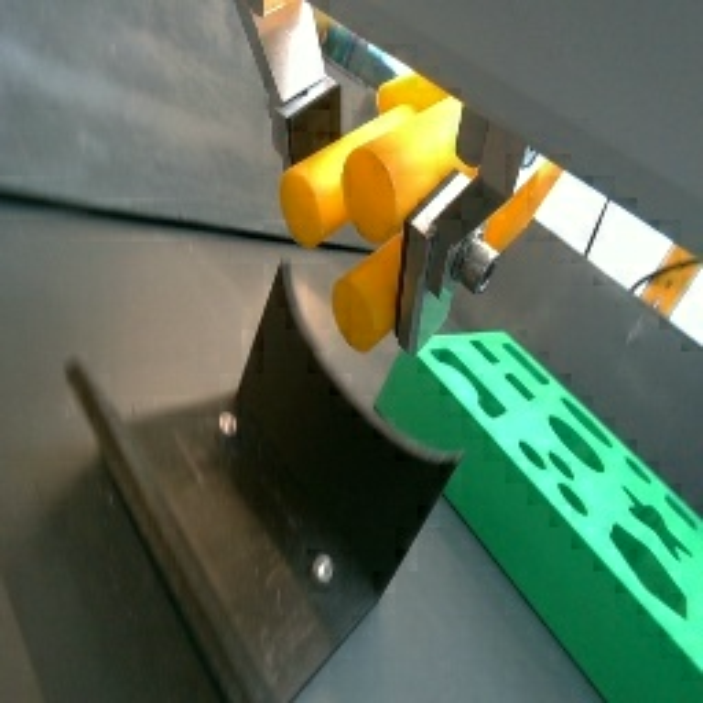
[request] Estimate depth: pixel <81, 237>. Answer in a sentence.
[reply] The distance between the lens and pixel <81, 237> is 11.5 in.
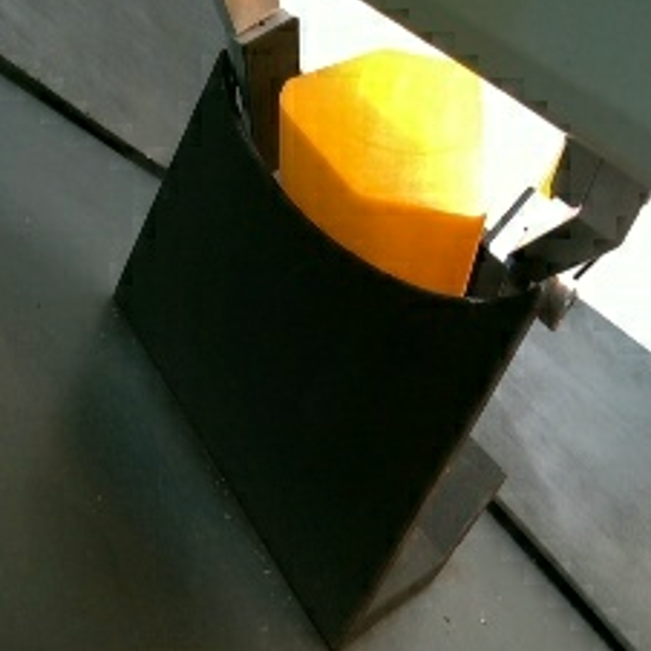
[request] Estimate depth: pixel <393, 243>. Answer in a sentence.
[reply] The distance between the lens and pixel <393, 243> is 4.5 in.
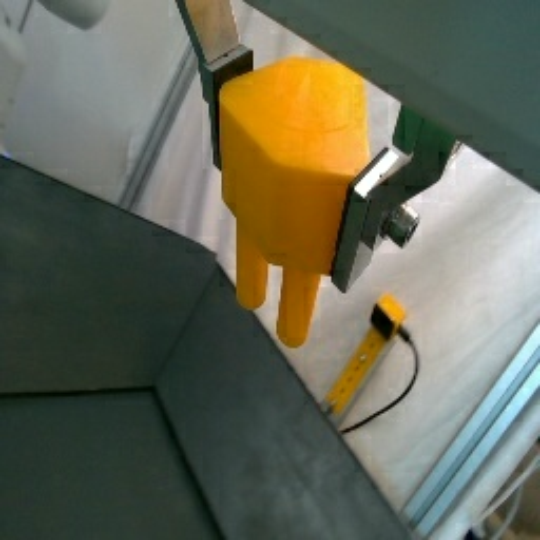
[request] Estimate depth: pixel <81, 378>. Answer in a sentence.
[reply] The distance between the lens and pixel <81, 378> is 17.6 in.
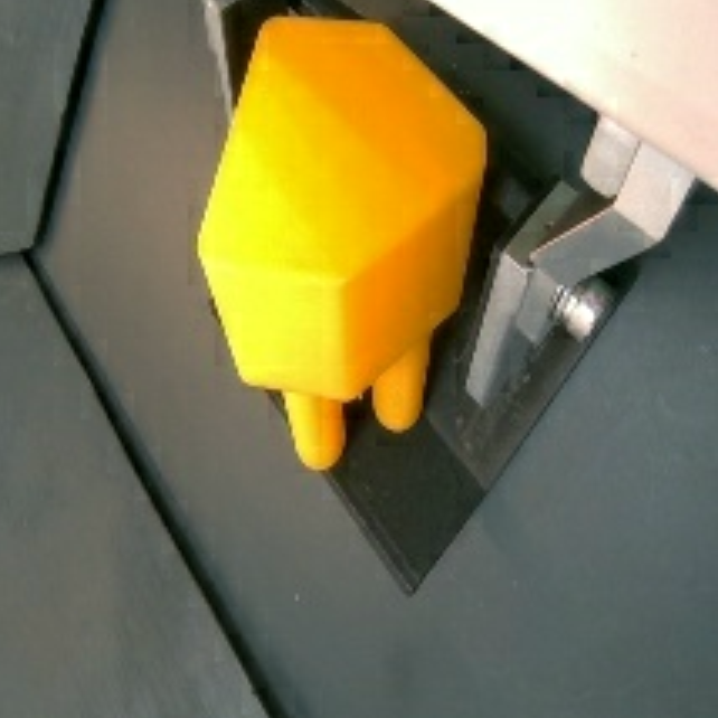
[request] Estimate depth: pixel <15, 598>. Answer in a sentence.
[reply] The distance between the lens and pixel <15, 598> is 11.0 in.
